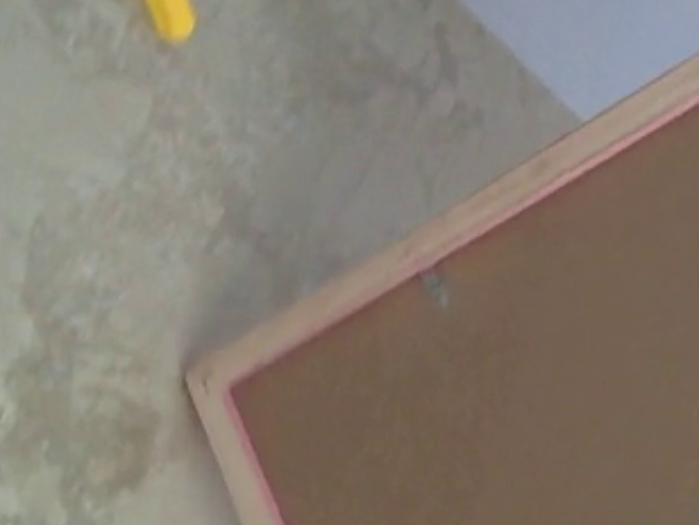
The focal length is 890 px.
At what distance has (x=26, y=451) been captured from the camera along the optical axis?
1.139 feet

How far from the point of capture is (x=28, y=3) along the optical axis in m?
0.387

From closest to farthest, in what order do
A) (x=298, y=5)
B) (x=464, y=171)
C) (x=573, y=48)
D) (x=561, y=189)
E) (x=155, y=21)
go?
1. (x=561, y=189)
2. (x=155, y=21)
3. (x=298, y=5)
4. (x=464, y=171)
5. (x=573, y=48)

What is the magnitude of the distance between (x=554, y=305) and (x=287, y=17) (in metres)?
0.273

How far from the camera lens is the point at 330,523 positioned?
1.177 feet

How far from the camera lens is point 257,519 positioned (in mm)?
367

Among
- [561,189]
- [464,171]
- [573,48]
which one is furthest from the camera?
[573,48]

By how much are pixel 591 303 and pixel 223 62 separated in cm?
24.6

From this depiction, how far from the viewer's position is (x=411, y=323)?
356 millimetres

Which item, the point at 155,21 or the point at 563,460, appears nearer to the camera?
the point at 563,460

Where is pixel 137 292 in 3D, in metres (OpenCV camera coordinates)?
(-0.094, 0.013, 0.403)

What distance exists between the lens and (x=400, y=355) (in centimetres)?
35.6

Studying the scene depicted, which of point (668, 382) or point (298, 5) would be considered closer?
point (668, 382)

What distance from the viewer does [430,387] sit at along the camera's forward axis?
349mm

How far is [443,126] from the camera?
64.0 cm

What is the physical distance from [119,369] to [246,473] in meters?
0.071

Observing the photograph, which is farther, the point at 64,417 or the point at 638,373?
the point at 64,417

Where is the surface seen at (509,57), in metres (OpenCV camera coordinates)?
(0.136, -0.173, 0.746)

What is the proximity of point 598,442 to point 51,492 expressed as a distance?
212mm

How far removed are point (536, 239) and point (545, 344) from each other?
40 millimetres

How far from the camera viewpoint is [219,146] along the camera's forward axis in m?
0.460

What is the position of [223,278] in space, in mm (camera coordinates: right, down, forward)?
(-61, 8, 445)

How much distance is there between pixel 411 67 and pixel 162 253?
274 mm
